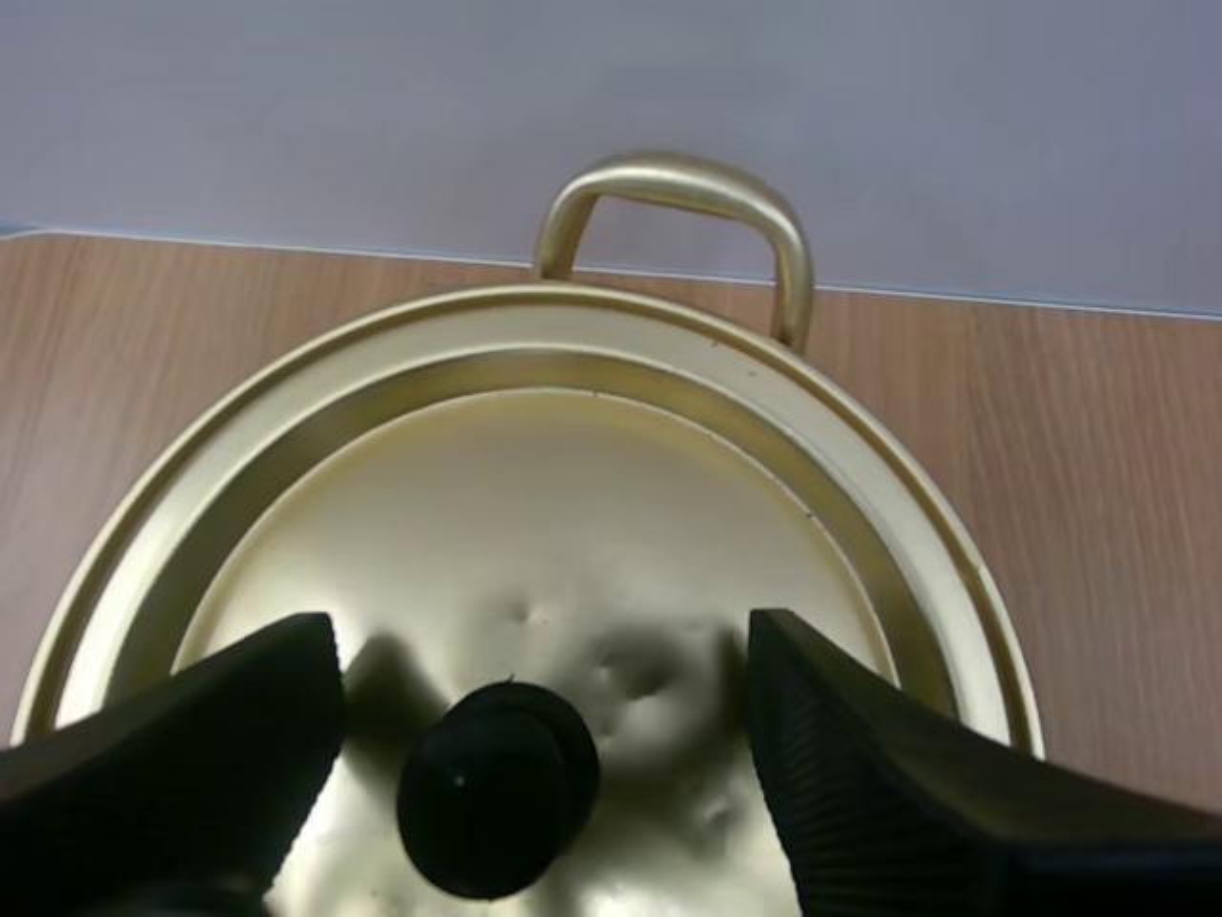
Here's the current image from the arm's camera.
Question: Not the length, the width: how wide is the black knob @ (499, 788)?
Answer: About 33 millimetres.

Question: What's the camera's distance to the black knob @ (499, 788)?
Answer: About 98 millimetres.

